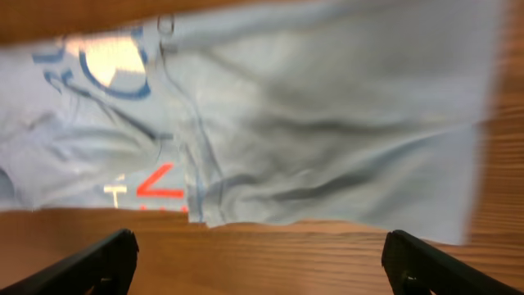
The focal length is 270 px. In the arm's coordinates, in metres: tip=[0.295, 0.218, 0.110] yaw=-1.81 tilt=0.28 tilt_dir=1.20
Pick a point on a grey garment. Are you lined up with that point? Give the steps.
Grey garment: at (330, 132)
Spot straight below the gripper: (304, 133)
Offset right in the picture ≈ 0.018 m
Offset up in the picture ≈ 0.003 m
Picture right, in the arm's axes = (cos(yaw), sin(yaw)) = (cos(-1.81), sin(-1.81)) = (-0.237, -0.972)
Picture up, in the arm's axes = (-sin(yaw), cos(yaw)) = (0.972, -0.237)
Move = offset right × picture right + offset up × picture up = 0.018 × (-0.237, -0.972) + 0.003 × (0.972, -0.237) = (-0.001, -0.018) m
New position = tip + move = (0.295, 0.218) + (-0.001, -0.018) = (0.294, 0.200) m
Distance to move = √((-0.001)² + (-0.018)²) = 0.018 m
Lined up (within 0.02 m)? 0.018 < 0.02, so yes
